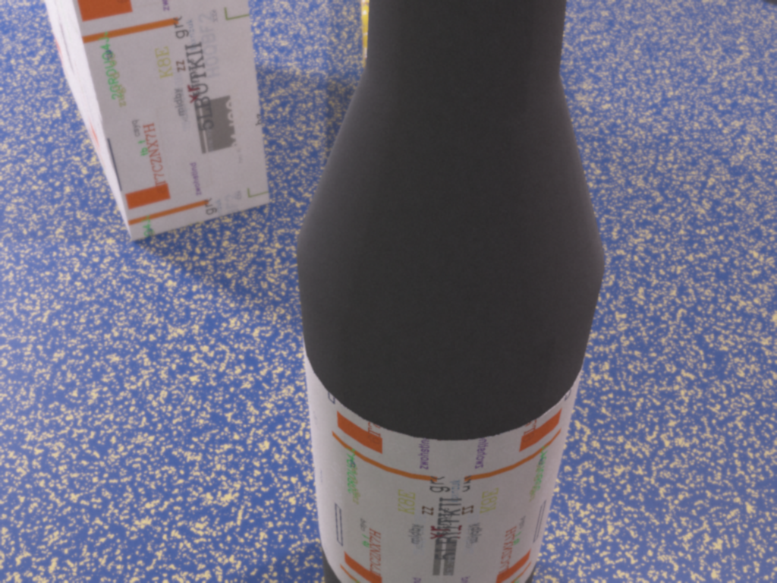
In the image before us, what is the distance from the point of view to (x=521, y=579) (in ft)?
0.752

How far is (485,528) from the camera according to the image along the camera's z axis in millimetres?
198

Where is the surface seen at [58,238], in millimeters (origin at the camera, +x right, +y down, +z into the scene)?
(-141, -22, 389)

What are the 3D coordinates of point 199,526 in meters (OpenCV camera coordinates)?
(-0.060, 0.075, 0.290)

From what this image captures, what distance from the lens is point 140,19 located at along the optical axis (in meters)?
0.327

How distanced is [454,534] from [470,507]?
0.41 inches

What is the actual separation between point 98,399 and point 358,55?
0.840ft

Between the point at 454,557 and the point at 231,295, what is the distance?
188 mm

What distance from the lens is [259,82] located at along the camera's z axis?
0.480 metres

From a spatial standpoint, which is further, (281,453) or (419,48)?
(281,453)

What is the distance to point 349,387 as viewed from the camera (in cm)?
17.4

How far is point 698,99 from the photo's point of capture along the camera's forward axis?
1.545 feet

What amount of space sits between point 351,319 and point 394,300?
10 millimetres

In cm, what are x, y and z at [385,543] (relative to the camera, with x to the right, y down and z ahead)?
(-0.1, 5.6, 20.4)

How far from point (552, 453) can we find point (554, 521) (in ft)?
0.351

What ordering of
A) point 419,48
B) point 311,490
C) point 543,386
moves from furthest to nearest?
point 311,490 → point 543,386 → point 419,48

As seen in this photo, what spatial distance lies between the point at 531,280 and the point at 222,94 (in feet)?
0.779

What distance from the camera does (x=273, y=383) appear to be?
1.092ft

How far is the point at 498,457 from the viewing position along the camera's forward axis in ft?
0.591

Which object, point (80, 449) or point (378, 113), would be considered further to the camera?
point (80, 449)

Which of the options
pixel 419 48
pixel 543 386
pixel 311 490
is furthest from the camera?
pixel 311 490

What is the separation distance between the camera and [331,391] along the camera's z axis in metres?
0.181
